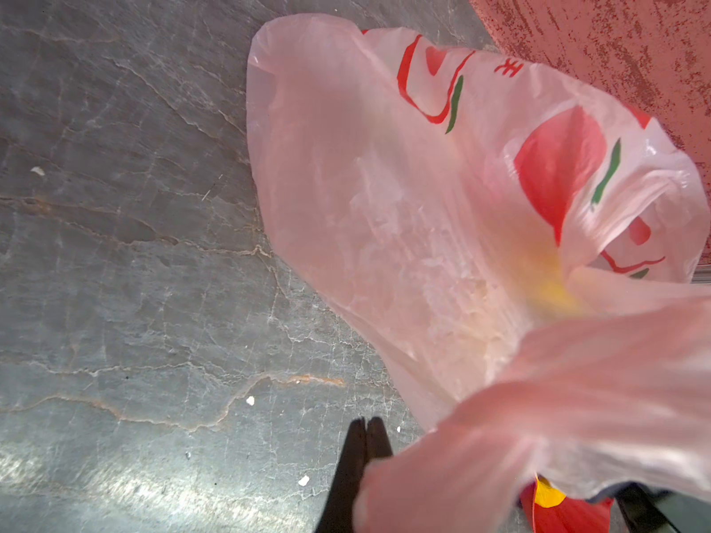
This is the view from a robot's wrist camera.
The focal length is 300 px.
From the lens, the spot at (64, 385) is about 0.18 metres away.
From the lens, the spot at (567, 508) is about 0.42 metres away.
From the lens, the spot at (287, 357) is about 0.25 metres away.
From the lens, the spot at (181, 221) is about 0.22 metres away.
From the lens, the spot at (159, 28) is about 0.22 metres away.
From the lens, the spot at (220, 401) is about 0.22 metres away.
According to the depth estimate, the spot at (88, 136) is 0.20 metres from the camera.
